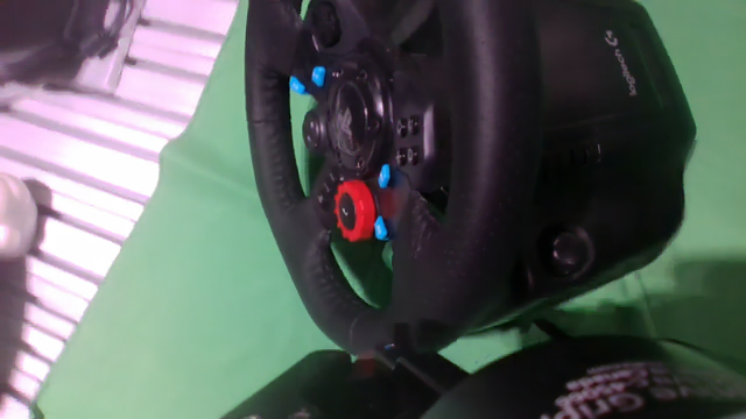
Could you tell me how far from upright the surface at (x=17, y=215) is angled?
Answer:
11°
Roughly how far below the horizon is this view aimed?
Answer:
74°
